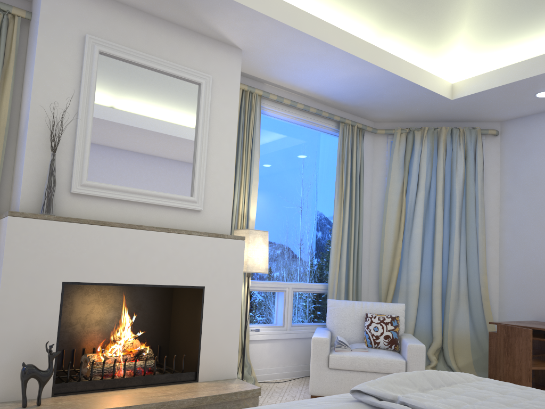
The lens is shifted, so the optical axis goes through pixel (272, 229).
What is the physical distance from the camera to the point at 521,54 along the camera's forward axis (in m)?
3.78

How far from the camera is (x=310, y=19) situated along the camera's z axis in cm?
318

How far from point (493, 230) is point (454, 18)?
200cm

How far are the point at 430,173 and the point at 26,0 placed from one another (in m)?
3.63

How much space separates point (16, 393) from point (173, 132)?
1748 millimetres

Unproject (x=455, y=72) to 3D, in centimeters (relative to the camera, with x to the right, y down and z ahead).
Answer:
(163, -141, 421)

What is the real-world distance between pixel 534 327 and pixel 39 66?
147 inches

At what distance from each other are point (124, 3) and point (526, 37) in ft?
9.76

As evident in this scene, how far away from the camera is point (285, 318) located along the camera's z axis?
408cm

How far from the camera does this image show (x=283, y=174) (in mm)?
4220

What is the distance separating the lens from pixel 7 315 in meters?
2.39

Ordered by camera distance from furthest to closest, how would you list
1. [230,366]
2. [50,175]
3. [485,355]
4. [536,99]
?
1. [485,355]
2. [536,99]
3. [230,366]
4. [50,175]

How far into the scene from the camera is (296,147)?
4325 mm

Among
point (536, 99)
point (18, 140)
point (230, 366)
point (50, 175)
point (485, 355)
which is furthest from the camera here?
point (485, 355)

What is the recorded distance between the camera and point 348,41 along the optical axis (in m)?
3.40

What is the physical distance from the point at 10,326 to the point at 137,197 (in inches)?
38.8

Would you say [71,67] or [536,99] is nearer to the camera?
[71,67]

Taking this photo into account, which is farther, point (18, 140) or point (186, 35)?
point (186, 35)

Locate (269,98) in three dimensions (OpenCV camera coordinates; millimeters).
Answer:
(-25, -1111, 3981)

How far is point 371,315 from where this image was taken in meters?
3.73

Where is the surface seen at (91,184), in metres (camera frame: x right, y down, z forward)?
(-1.05, -0.26, 2.73)

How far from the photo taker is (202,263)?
3068 mm

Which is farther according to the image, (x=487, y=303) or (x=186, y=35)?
(x=487, y=303)
